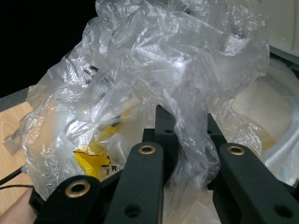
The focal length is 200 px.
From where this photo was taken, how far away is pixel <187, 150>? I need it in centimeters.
About 7.9 centimeters.
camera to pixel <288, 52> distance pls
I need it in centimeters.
About 18.0 centimeters.
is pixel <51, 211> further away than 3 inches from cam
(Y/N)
N.
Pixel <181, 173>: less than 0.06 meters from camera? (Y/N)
N.
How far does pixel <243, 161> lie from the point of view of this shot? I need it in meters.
About 0.065 meters.
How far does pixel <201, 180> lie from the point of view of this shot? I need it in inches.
About 2.9 inches.
